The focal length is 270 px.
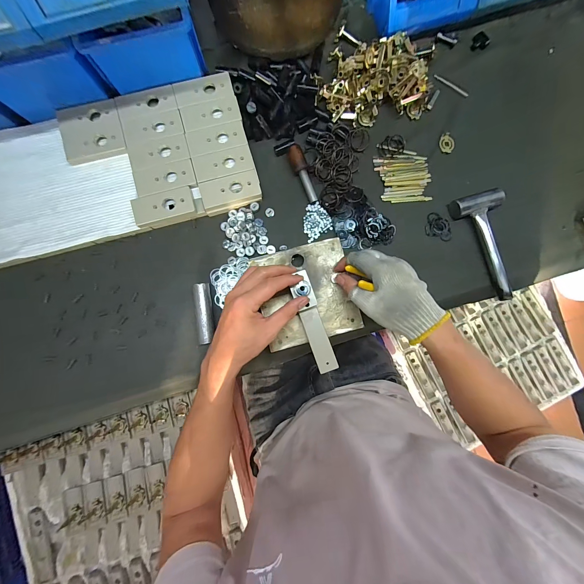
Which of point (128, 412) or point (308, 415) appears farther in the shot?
point (128, 412)

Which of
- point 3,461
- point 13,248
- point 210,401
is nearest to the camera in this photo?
point 210,401

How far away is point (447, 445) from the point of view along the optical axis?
14.42 inches

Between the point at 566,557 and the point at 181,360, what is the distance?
44.4 cm

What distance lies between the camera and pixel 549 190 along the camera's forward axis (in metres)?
0.462

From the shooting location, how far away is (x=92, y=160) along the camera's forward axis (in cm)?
43.1

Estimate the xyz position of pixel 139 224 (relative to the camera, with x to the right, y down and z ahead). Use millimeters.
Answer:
(-235, -104, 413)

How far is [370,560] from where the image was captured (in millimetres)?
208

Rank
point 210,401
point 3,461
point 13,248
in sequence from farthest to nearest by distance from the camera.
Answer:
point 3,461
point 13,248
point 210,401

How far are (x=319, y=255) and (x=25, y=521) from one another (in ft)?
2.872

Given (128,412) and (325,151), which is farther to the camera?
(128,412)

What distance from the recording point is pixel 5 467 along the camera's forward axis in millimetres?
583

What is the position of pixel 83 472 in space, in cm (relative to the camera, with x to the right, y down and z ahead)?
(-49.0, 42.3, 62.8)

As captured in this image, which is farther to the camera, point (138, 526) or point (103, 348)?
point (138, 526)

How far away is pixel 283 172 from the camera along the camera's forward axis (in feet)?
1.478

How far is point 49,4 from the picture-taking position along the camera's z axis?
0.866 ft

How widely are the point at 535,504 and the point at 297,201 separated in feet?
1.458

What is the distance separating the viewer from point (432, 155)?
45.4 centimetres

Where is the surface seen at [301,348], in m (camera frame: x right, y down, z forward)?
(0.017, 0.094, 0.449)

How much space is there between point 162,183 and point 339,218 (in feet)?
0.944

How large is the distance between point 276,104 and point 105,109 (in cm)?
27.6

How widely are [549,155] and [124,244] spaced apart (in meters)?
0.733

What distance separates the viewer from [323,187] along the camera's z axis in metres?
0.446
